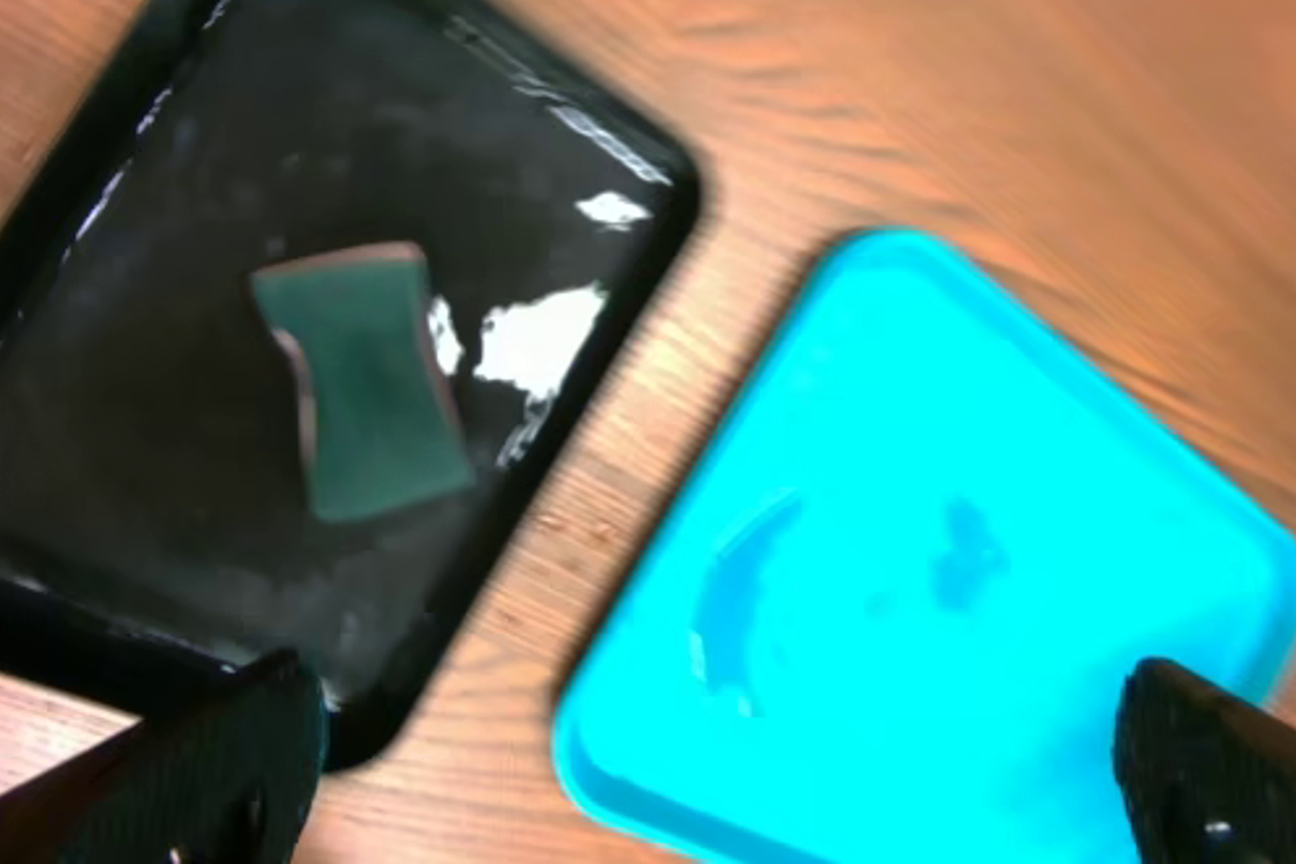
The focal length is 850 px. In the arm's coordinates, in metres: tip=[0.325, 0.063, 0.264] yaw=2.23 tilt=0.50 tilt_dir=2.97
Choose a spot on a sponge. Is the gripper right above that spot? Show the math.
Sponge: at (341, 299)
Spot straight below the gripper: (466, 395)
Offset right in the picture ≈ -0.044 m
Offset up in the picture ≈ 0.039 m
Picture right, in the arm's axes = (cos(yaw), sin(yaw)) = (cos(2.23), sin(2.23)) = (-0.612, 0.790)
Picture up, in the arm's axes = (-sin(yaw), cos(yaw)) = (-0.790, -0.612)
Move = offset right × picture right + offset up × picture up = -0.044 × (-0.612, 0.790) + 0.039 × (-0.790, -0.612) = (-0.004, -0.059) m
Target = tip + move = (0.325, 0.063) + (-0.004, -0.059) = (0.321, 0.004) m
Length of the move = √((-0.004)² + (-0.059)²) = 0.059 m
Lined up (within 0.02 m)? 0.059 ≥ 0.02, so no
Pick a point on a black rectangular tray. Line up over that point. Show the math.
Black rectangular tray: at (325, 113)
Spot straight below the gripper: (466, 395)
Offset right in the picture ≈ -0.047 m
Offset up in the picture ≈ 0.107 m
Picture right, in the arm's axes = (cos(yaw), sin(yaw)) = (cos(2.23), sin(2.23)) = (-0.612, 0.790)
Picture up, in the arm's axes = (-sin(yaw), cos(yaw)) = (-0.790, -0.612)
Move = offset right × picture right + offset up × picture up = -0.047 × (-0.612, 0.790) + 0.107 × (-0.790, -0.612) = (-0.056, -0.103) m
Target = tip + move = (0.325, 0.063) + (-0.056, -0.103) = (0.269, -0.040) m
Length of the move = √((-0.056)² + (-0.103)²) = 0.117 m
Lined up before the move (within 0.02 m)? 0.117 ≥ 0.02, so no
